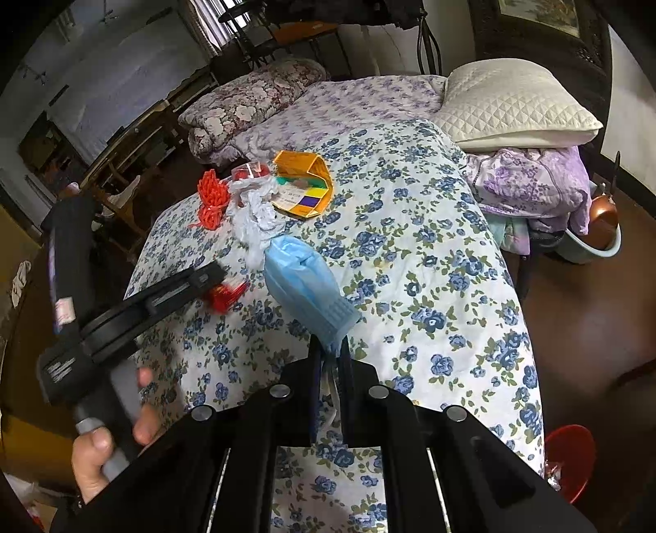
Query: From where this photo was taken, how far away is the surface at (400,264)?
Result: roughly 0.185 m
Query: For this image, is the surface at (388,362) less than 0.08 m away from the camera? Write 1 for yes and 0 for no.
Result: 0
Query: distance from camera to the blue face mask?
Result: roughly 0.113 m
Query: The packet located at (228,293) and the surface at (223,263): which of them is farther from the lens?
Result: the surface at (223,263)
